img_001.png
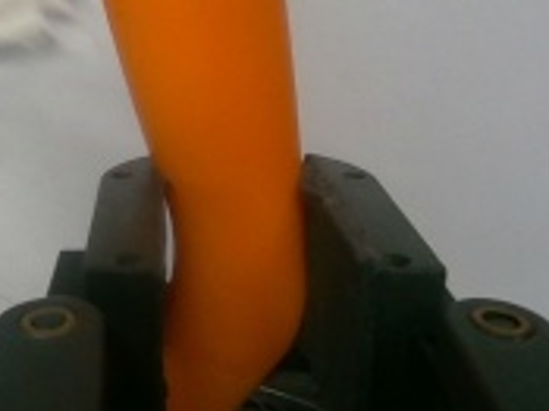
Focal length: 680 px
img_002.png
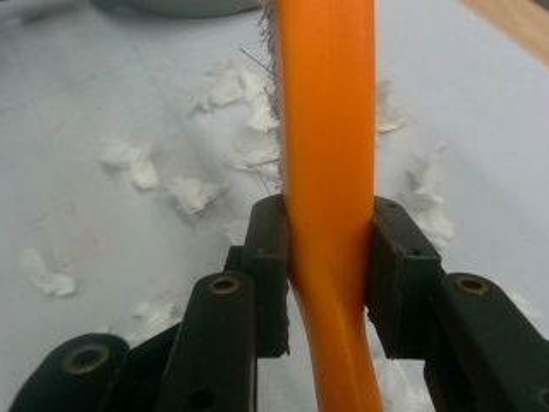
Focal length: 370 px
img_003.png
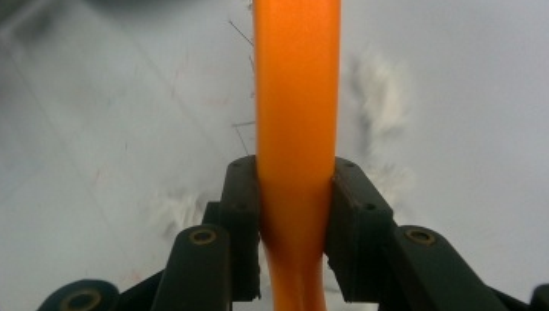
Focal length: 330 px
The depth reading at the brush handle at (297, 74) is 8 centimeters.
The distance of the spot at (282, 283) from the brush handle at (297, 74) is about 6 centimeters.
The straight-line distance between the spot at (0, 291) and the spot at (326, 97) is 28 centimeters.
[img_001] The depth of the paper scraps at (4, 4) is 21 centimeters.
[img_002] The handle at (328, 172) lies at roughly 9 centimeters from the camera.
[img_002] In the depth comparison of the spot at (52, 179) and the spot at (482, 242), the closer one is the spot at (482, 242).
